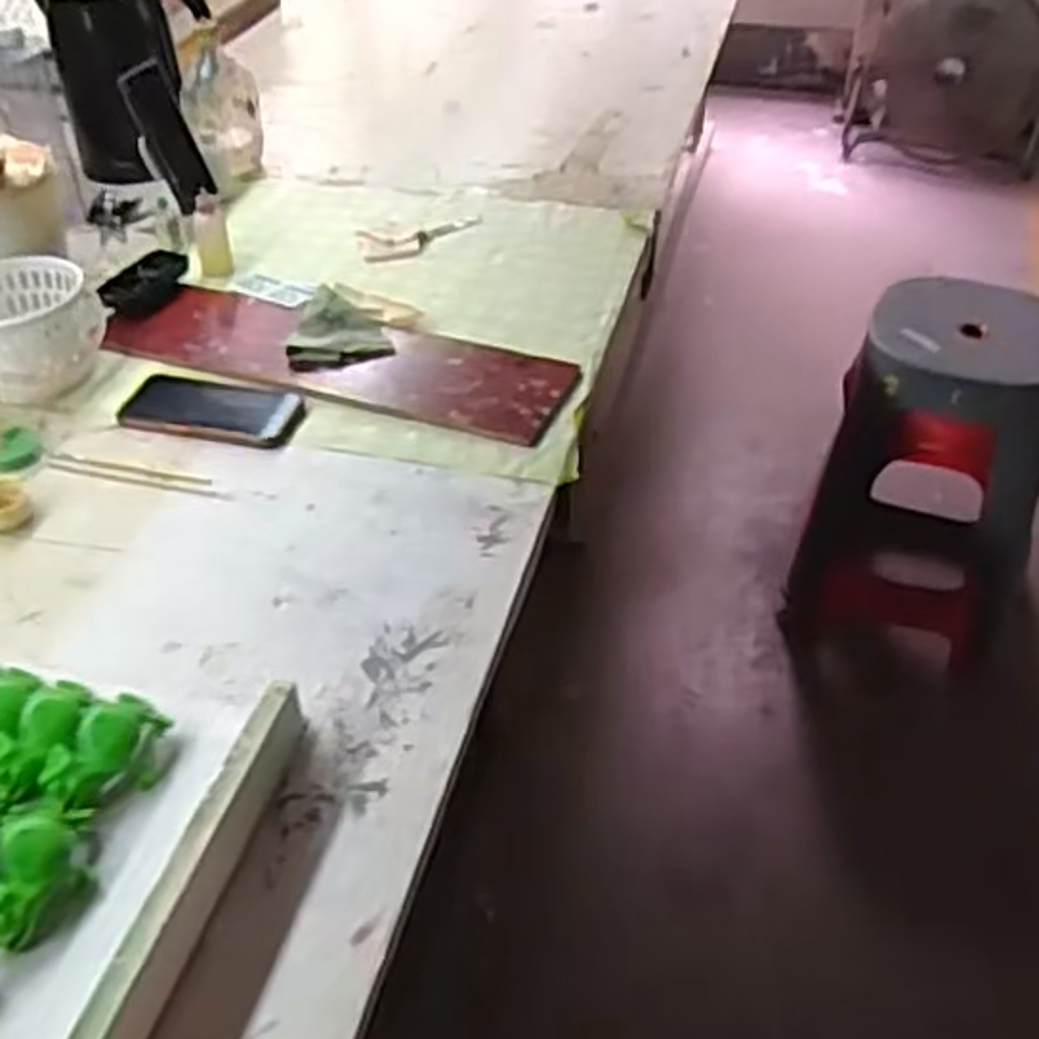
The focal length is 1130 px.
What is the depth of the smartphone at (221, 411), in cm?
107.5
